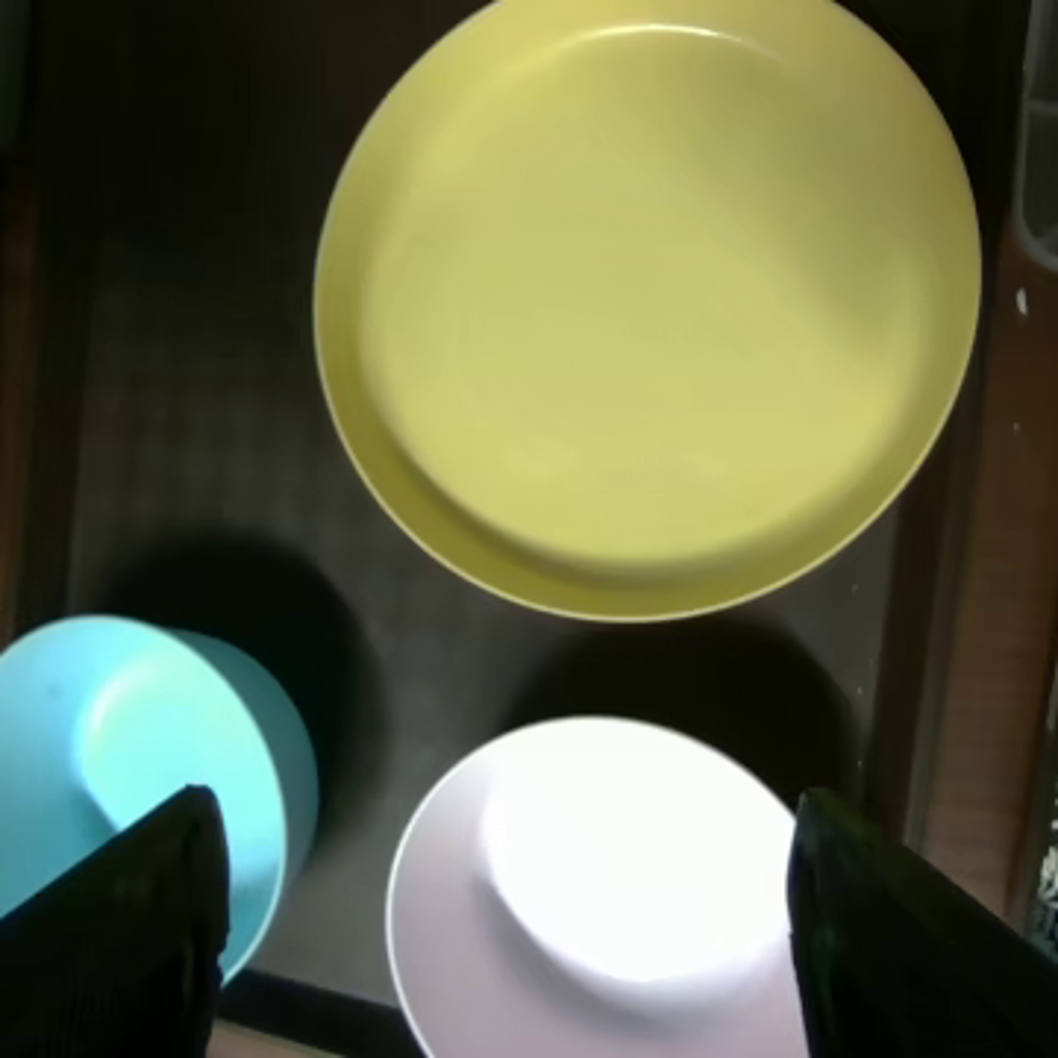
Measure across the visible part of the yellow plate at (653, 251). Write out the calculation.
Actual size ≈ 18.5 cm
Edge pixels: (315, 310), (977, 310)
Size in the image = 977 - 315 = 662 px
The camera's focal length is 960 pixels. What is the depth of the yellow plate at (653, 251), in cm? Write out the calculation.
Depth = focal length · actual size / size in the image = 960 · 18.5 / 662 = 26.8 cm
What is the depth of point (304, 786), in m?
0.29
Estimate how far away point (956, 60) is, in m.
0.26
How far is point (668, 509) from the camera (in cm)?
28.0
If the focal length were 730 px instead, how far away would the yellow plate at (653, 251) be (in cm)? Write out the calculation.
Depth = focal length · actual size / size in the image = 730 · 18.5 / 662 = 20.4 cm
